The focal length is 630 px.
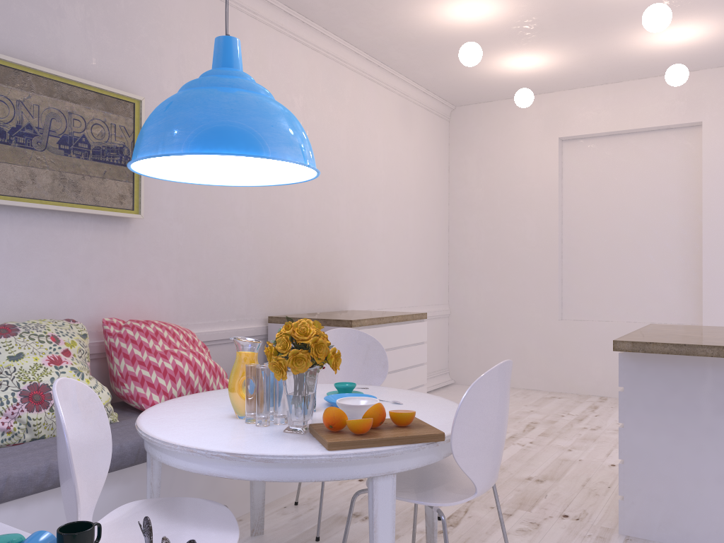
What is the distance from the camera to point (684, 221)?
5.65 metres

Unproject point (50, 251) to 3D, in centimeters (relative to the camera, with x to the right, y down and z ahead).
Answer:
(-143, -9, 288)

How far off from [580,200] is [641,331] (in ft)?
11.0

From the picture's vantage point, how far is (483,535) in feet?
8.76

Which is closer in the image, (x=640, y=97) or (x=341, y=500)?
(x=341, y=500)

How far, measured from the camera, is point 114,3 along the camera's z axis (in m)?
3.17

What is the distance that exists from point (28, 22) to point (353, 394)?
2.18 metres

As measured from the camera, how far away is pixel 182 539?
1.58 m

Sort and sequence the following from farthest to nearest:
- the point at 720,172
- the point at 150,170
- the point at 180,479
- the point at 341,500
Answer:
the point at 720,172 → the point at 341,500 → the point at 180,479 → the point at 150,170

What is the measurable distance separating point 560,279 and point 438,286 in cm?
121

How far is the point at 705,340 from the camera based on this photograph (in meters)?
2.60

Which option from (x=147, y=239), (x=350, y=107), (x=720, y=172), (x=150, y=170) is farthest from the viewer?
(x=720, y=172)

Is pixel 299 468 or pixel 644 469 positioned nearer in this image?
pixel 299 468

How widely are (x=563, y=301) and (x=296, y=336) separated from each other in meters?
4.89

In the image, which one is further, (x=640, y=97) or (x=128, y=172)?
(x=640, y=97)

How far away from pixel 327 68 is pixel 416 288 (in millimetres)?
2285

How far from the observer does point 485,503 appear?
3.06 m

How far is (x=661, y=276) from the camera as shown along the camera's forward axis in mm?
5738

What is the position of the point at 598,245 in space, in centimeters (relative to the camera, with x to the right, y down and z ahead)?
(227, -25, 603)

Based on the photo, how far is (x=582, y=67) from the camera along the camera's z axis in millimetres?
5430

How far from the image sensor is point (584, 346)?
596cm

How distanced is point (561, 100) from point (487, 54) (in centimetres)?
133

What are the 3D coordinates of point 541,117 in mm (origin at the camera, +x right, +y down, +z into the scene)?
(1772, -1527, 6198)
